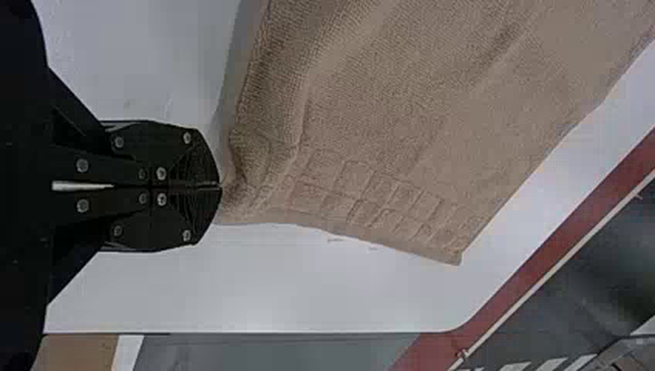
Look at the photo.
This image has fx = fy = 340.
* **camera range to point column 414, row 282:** 0.406 meters
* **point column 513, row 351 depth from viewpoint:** 3.527 meters
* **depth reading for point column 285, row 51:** 0.199 meters
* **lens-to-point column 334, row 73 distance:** 0.221 meters
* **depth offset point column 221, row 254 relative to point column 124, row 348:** -1.043 meters
